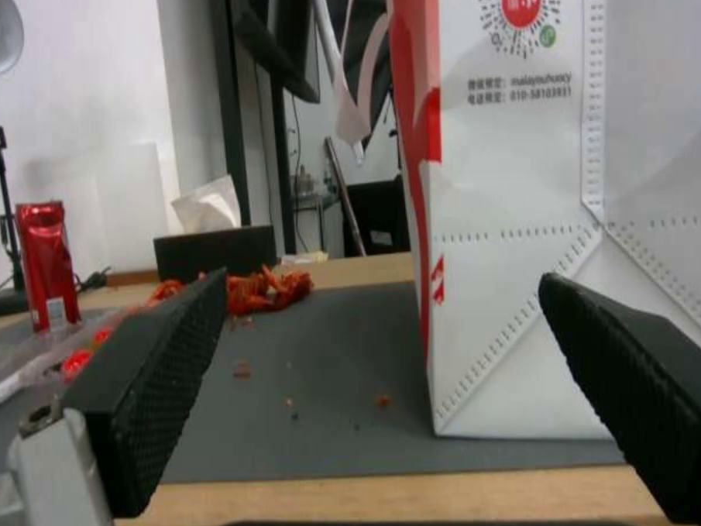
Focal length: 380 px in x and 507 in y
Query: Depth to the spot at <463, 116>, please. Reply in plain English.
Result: That's 22.1 cm.
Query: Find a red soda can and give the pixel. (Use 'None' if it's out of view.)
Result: <47, 264>
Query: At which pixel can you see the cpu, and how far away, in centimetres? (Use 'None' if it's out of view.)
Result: None
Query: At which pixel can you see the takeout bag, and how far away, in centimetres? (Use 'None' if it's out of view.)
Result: <520, 217>, 22.5 cm
